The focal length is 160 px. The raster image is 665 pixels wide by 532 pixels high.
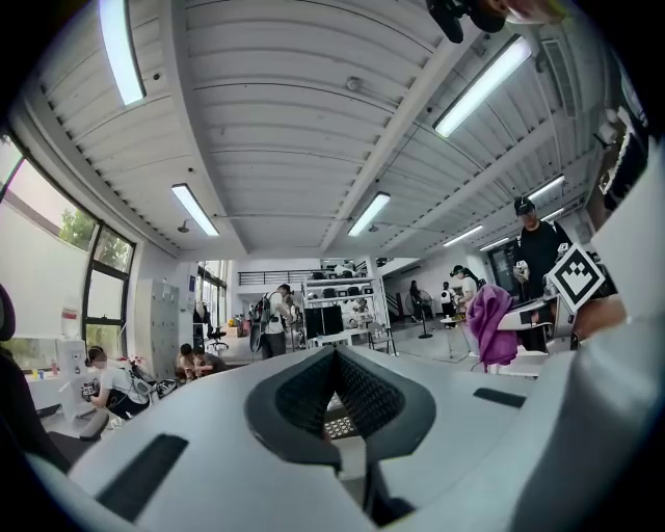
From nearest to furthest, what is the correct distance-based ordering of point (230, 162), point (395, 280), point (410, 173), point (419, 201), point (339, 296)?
point (230, 162)
point (410, 173)
point (419, 201)
point (339, 296)
point (395, 280)

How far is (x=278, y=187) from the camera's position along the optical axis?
2064 mm

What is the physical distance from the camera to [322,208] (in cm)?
269.7

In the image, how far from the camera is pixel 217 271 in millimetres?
4947

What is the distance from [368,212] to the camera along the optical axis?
2323 millimetres

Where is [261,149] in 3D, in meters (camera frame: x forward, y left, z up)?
(1.428, 0.802, 1.326)

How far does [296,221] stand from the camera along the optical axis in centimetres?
299.5

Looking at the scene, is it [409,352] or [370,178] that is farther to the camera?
[409,352]

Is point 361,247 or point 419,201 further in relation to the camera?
point 361,247

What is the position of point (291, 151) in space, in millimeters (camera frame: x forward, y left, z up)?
(1536, 477, 1336)

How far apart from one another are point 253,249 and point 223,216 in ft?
5.268

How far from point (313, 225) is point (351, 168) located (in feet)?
5.085

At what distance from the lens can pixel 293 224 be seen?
3.093 m

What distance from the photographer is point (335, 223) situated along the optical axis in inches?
120.31

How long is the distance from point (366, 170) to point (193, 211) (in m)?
2.329

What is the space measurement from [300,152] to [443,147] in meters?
1.835

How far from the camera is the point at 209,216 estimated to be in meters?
2.294

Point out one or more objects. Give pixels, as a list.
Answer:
- cloth [488, 324]
